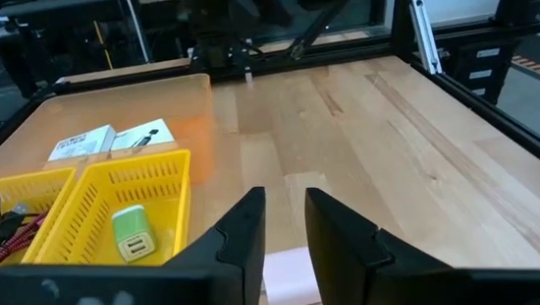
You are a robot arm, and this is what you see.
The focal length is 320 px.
the pink block @ (290, 281) distance from the spot at pixel (420, 149) (inches) = 10
distance to the spot at pixel (157, 166) minus distance to the pink block @ (290, 281) (inches) = 4
closest to lens, the spot at pixel (487, 98) or the spot at pixel (435, 158) = spot at pixel (435, 158)
the spot at pixel (451, 190) camera range (inches) = 13
which nearer the spot at pixel (420, 149) or the spot at pixel (85, 107) = spot at pixel (420, 149)
the spot at pixel (435, 158) ↔ the spot at pixel (487, 98) distance (inches) = 18
